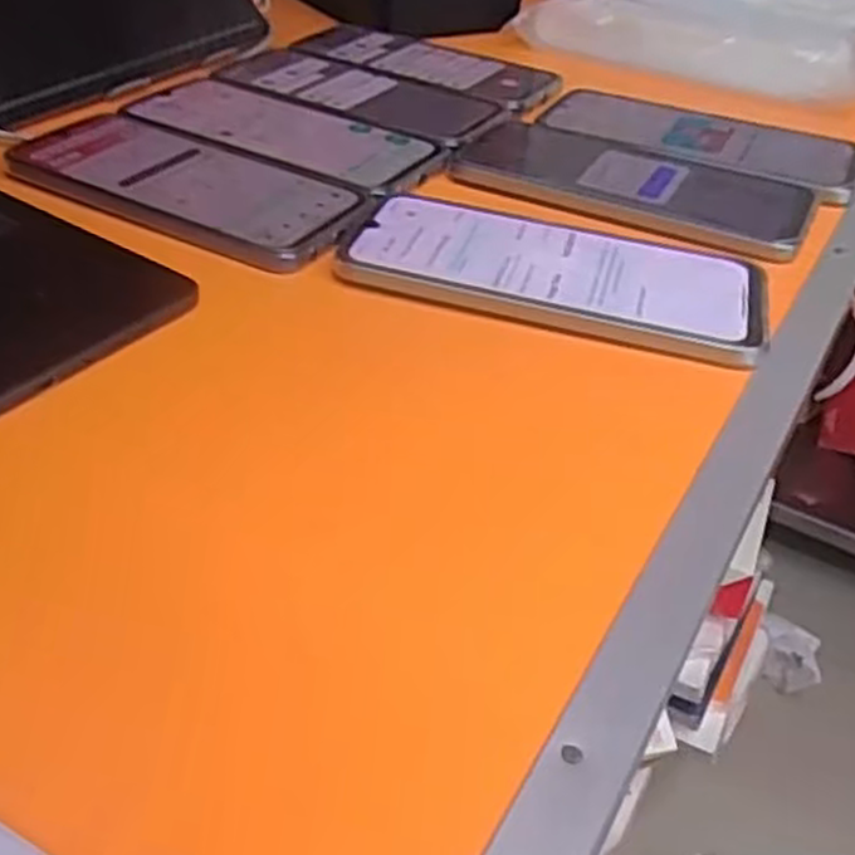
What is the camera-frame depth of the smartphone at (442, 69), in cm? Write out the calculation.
Opposite edges: (311, 34), (550, 97)
True size across the view ≈ 16.0 cm
Size in pixels = √((550 - 311)² + (97 - 34)²) = 247 px
Focal length ≈ 970 px
Distance = focal length × true size / size in pixels = 970 × 16.0 / 247 = 62.8 cm
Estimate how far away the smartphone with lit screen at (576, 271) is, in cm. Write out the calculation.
Opposite edges: (353, 232), (768, 320)
True size across the view ≈ 17.7 cm
Size in pixels = √((768 - 353)² + (320 - 232)²) = 424 px
Distance = focal length × true size / size in pixels = 970 × 17.7 / 424 = 40.5 cm
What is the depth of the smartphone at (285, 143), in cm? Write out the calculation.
Opposite edges: (150, 96), (424, 176)
True size across the view ≈ 15.2 cm
Size in pixels = √((424 - 150)² + (176 - 96)²) = 285 px
Distance = focal length × true size / size in pixels = 970 × 15.2 / 285 = 51.7 cm
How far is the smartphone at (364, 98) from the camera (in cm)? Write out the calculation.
Opposite edges: (238, 62), (485, 129)
True size across the view ≈ 15.1 cm
Size in pixels = √((485 - 238)² + (129 - 62)²) = 256 px
Distance = focal length × true size / size in pixels = 970 × 15.1 / 256 = 57.2 cm
